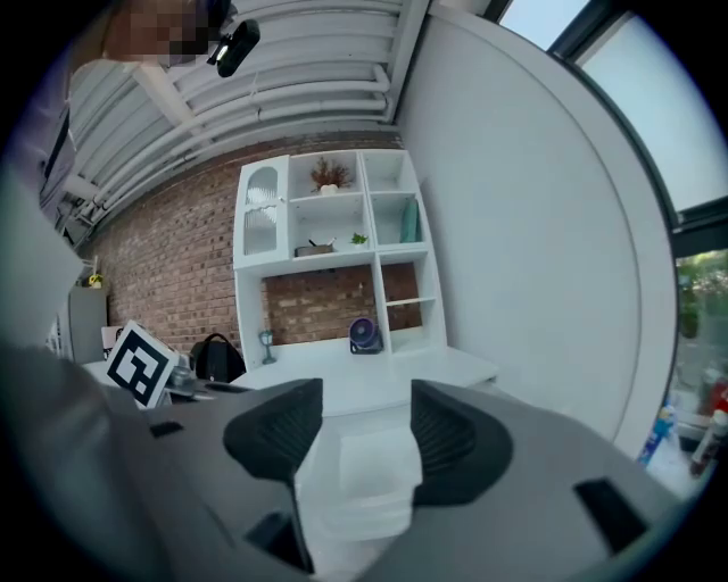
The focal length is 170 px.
Of pixel (484, 285) and pixel (411, 267), the shallower in depth is pixel (484, 285).
Looking through the camera, pixel (245, 271) is about 76.3 cm away.
Measured from the camera, pixel (251, 247) is 73.6 cm away.
The distance from the camera to pixel (247, 242) is 73.4 cm.
Along the camera's viewing axis, pixel (395, 309) is 110.3 cm out.
Between pixel (247, 242) and pixel (245, 271), the distance is 14.3 cm.
